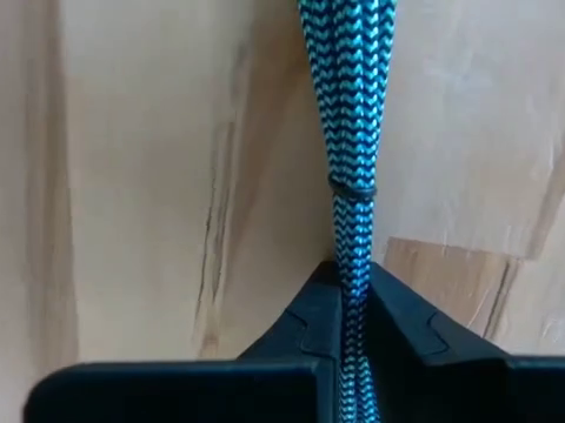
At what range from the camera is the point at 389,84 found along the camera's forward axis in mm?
79

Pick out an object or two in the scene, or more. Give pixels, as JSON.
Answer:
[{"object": "band", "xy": [354, 193]}]

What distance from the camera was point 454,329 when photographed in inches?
2.54

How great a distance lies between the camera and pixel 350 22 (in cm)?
7.0

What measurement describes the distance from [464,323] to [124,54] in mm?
104

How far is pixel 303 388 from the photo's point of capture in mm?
35

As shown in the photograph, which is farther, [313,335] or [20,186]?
[20,186]

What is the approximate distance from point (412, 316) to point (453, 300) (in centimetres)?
3.4

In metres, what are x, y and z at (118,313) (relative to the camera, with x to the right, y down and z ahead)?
(-0.042, 0.026, 0.102)

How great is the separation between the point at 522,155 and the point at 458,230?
2.2 cm

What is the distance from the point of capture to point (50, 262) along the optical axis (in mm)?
98

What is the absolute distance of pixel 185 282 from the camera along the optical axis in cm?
9.8

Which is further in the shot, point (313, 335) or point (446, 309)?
point (446, 309)

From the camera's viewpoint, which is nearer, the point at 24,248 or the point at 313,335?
the point at 313,335

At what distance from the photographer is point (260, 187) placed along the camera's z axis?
88 mm

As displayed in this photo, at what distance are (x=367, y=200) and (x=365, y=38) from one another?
0.032m

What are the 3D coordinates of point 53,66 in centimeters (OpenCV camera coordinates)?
(-4.6, -3.0, 8.1)

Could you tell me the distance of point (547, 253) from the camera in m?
0.091
